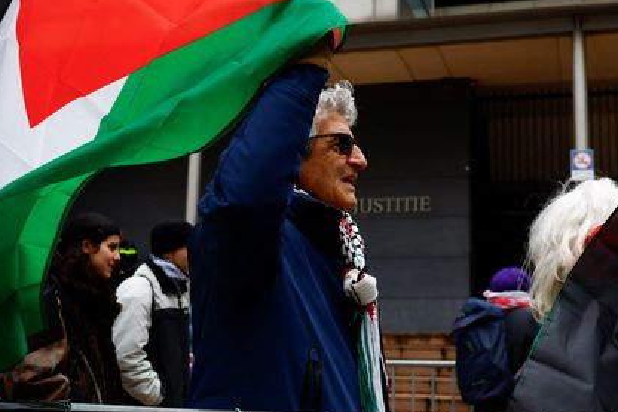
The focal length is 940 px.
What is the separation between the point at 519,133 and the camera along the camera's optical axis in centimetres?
1786

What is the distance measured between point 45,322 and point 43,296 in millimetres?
66

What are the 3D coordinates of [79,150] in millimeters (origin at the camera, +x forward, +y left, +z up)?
(2127, 512, 123)

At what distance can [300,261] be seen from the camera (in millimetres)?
2522

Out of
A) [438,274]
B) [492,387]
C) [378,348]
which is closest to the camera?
[378,348]

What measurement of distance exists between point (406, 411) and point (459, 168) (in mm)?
5243

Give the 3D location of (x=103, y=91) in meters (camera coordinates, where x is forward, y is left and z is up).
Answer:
(2.31, 0.50, 0.28)

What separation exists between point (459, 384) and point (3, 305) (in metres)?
2.25

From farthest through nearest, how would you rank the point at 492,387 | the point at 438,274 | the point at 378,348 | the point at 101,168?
1. the point at 438,274
2. the point at 492,387
3. the point at 378,348
4. the point at 101,168

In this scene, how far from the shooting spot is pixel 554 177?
59.0 ft

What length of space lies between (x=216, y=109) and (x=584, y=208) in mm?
1246

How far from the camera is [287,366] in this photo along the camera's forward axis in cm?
231

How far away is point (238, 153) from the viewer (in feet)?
7.04

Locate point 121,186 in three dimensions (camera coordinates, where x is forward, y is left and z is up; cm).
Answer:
(1773, 351, 36)

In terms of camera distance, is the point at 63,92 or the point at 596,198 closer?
the point at 63,92

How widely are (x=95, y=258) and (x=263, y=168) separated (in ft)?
7.45

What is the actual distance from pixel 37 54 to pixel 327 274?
953 mm

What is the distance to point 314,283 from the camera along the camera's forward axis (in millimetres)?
2553

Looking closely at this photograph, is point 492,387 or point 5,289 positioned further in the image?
point 492,387

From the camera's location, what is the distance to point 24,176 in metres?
2.16

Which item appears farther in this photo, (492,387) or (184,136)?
(492,387)

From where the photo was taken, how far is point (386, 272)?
15513mm

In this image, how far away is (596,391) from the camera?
2.15 metres
